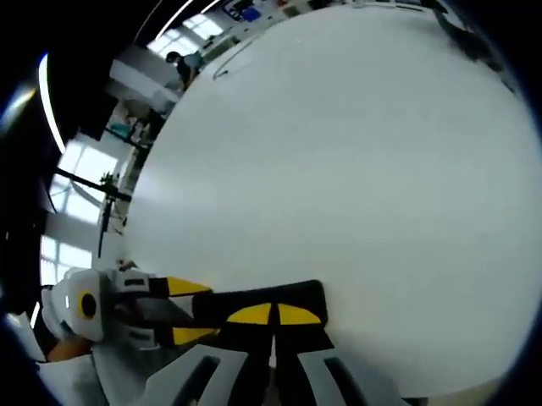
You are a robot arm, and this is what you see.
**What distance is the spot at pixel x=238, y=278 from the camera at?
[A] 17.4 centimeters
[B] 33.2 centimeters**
A

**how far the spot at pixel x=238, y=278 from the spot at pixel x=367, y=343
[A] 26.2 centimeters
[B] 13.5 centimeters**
B

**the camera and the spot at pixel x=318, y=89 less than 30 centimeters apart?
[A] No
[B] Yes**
B

